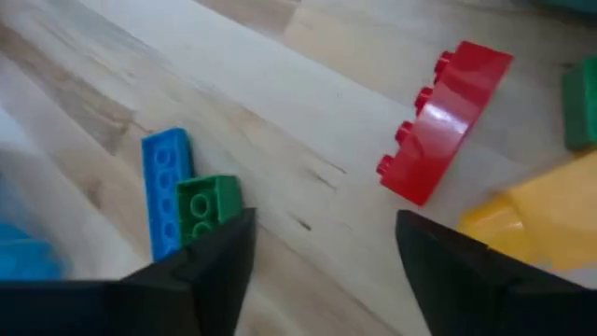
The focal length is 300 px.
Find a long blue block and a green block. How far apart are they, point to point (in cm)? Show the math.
Long blue block: at (164, 146), depth ≈ 20.1 cm
Green block: at (208, 195), depth ≈ 17.1 cm
Difference in the image plane ≈ 4.9 cm
Depth difference = 20.1 − 17.1 = 3.0 cm
Distance = √(difference in the image plane² + depth difference²) = √(4.9² + 3.0²) = 5.7 cm
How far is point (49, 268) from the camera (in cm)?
23.9
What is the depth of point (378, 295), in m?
0.15
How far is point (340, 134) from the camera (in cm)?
16.5
